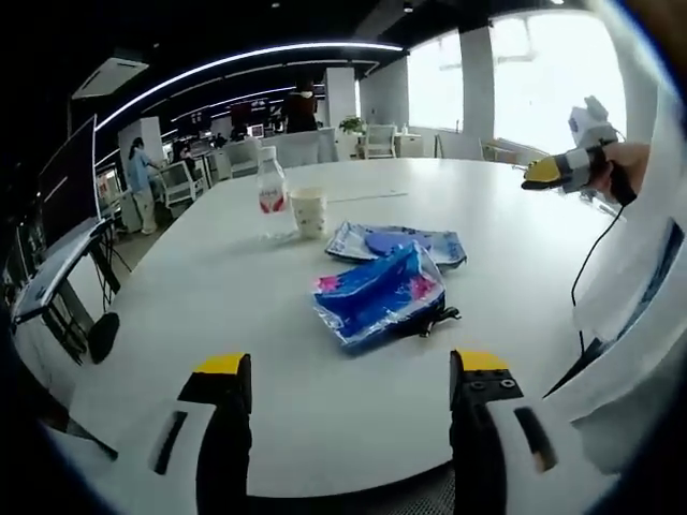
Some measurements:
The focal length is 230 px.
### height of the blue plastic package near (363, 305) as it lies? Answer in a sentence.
It stands 5.8 cm high.

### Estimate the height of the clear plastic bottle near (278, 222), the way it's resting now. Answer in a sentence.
I'd say 16.2 cm.

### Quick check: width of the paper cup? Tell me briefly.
Probably around 5.6 cm.

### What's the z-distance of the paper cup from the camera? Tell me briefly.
Maybe 37.7 cm.

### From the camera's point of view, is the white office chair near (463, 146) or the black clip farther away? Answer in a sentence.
The white office chair sits farther back.

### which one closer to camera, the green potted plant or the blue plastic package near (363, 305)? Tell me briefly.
The blue plastic package, by the look of it.

